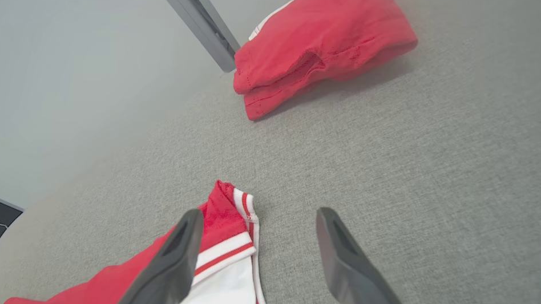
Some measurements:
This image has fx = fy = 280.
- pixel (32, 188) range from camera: 96 cm
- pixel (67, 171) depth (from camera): 91 cm
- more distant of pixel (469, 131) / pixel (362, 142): pixel (362, 142)
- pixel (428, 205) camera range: 16 cm
